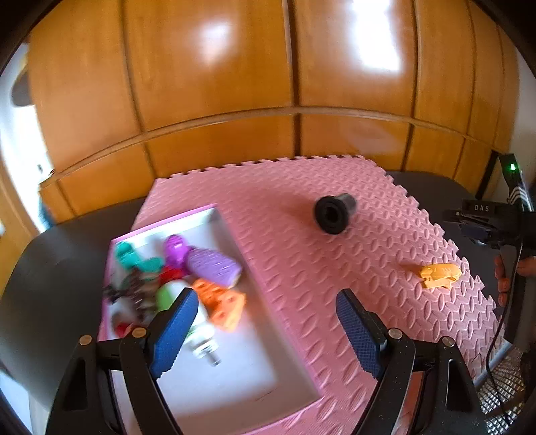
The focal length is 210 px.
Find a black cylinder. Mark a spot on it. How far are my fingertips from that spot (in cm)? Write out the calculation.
Where the fingertips would meet: pixel (266, 287), depth ≈ 13.1 cm
Black cylinder: pixel (333, 214), depth ≈ 28.6 cm
Ahead = object depth − fingertip depth = 28.6 − 13.1 = 15.5 cm
Right of the fingertips ≈ 9.7 cm
Down from the fingertips ≈ -6.2 cm
Distance = √(ahead² + right² + down²) = √(15.5² + 9.7² + (-6.2)²) = 19.3 cm
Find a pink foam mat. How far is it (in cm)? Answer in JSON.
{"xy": [302, 261], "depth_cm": 26.7}
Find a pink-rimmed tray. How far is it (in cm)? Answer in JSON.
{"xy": [246, 368], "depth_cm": 16.6}
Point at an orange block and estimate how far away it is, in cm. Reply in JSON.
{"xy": [223, 306], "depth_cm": 19.5}
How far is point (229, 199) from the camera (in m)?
0.38
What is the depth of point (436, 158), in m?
0.54
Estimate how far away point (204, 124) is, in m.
0.42
